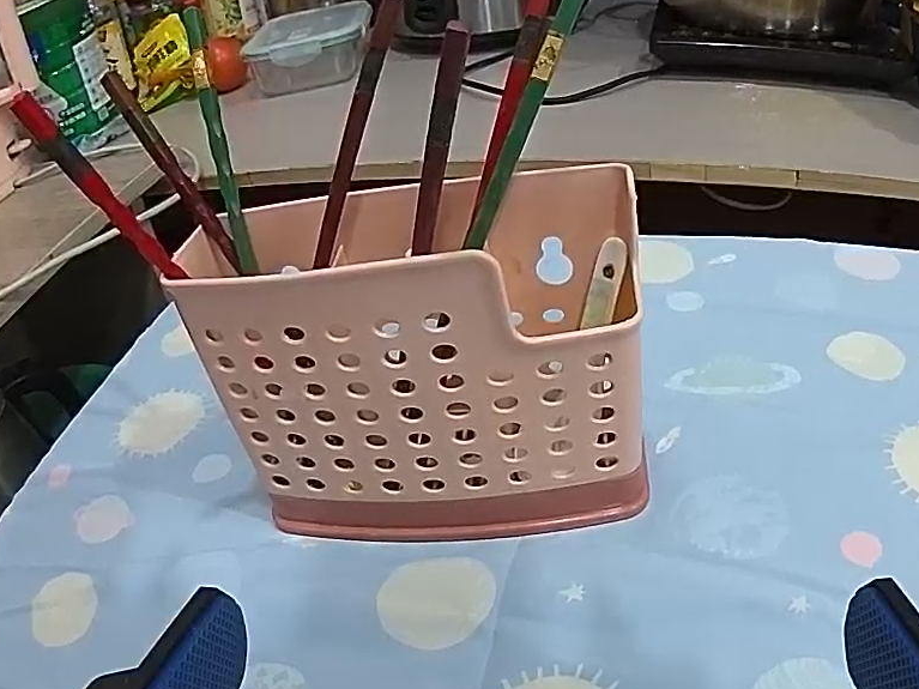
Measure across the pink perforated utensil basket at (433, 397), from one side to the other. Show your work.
Real span ≈ 16.1 cm
Edge pixels: (394, 187), (433, 540)
Span in the image = √((433 − 394)² + (540 − 187)²) = 355 px
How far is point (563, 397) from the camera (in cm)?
29.5
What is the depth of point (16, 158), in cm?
62.2
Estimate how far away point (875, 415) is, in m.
0.372
